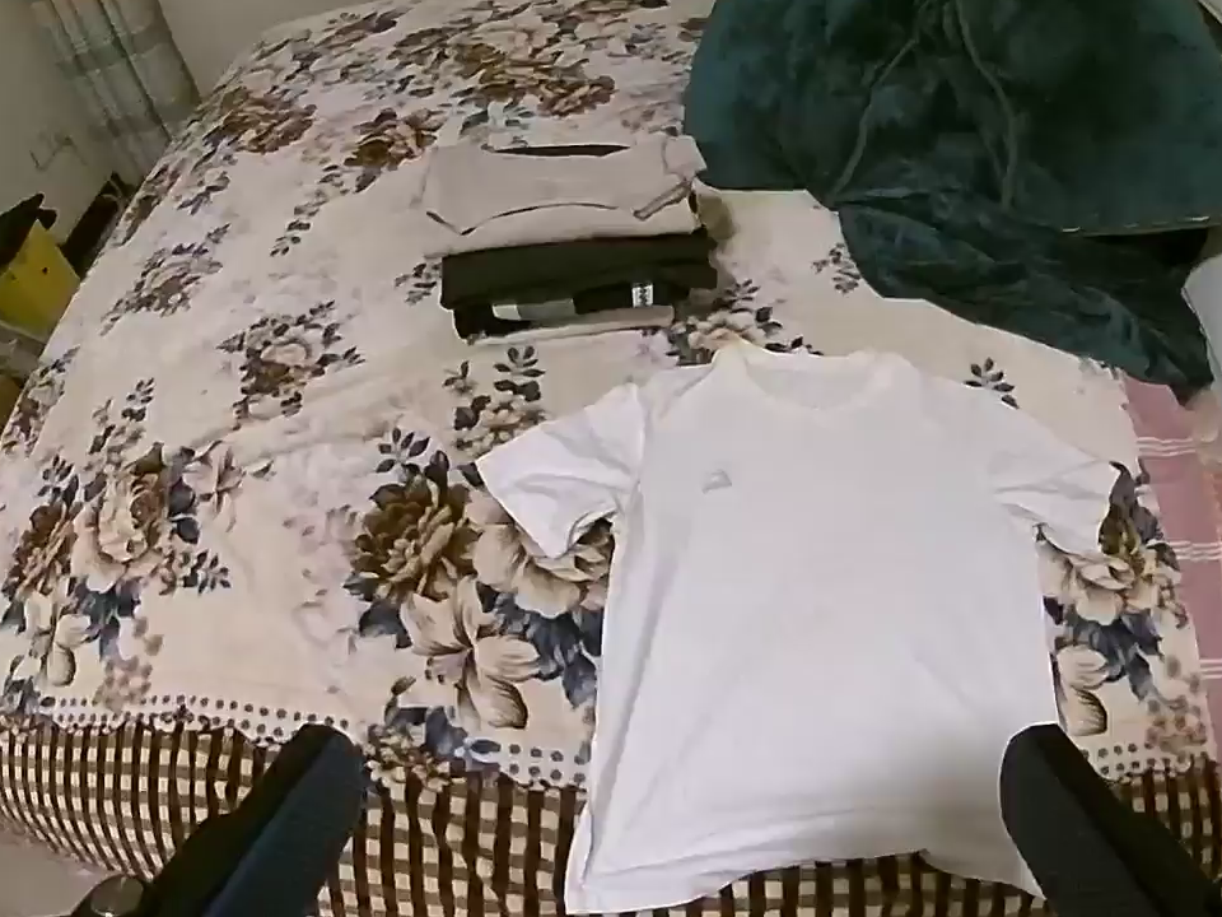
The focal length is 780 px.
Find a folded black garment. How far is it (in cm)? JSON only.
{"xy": [575, 287], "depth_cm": 84.2}
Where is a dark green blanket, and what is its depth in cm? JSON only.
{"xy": [976, 108], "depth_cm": 83.0}
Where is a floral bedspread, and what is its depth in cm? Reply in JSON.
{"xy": [225, 452], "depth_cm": 84.4}
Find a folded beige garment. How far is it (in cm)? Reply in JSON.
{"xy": [563, 185], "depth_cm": 85.6}
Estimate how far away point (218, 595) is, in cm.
75.5
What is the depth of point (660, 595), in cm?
74.2
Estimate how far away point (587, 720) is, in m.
0.696
